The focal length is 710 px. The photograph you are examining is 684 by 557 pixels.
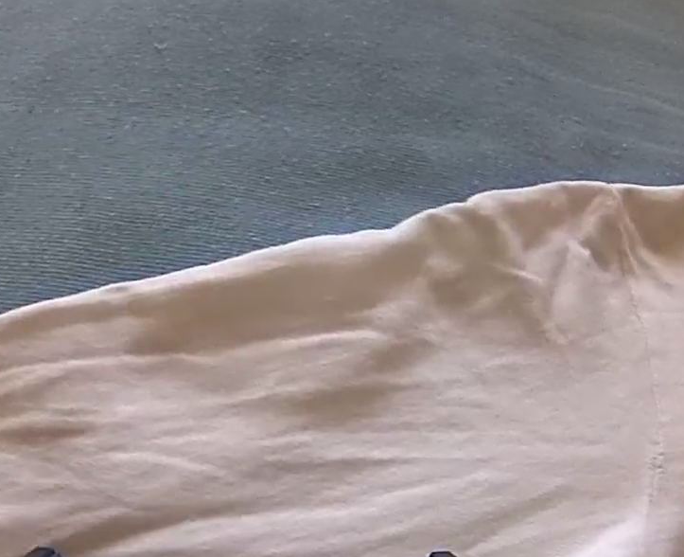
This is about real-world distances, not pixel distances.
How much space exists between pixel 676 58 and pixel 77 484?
34.5 centimetres

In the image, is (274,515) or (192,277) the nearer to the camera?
(274,515)

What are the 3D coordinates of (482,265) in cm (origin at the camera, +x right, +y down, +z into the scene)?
(4.3, -0.5, 21.1)

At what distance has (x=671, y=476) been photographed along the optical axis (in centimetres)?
19.0

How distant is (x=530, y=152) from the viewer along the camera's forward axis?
9.99 inches

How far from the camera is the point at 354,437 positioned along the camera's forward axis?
17.4 cm

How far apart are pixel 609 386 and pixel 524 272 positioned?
0.144 feet

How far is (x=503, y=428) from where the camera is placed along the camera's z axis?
186mm

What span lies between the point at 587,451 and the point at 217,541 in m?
0.107

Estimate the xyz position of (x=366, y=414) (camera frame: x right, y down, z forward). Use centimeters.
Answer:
(0.6, 3.4, 17.7)

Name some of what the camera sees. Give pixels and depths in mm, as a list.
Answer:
- bed (157,70): 234 mm

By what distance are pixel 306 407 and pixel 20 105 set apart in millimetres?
140

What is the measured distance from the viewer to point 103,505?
0.146 m

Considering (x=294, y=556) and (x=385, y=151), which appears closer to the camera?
(x=294, y=556)

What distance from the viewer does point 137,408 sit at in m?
0.163

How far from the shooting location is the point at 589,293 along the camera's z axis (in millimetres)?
223

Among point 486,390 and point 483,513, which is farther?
point 486,390

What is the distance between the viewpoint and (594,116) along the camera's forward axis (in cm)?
28.0
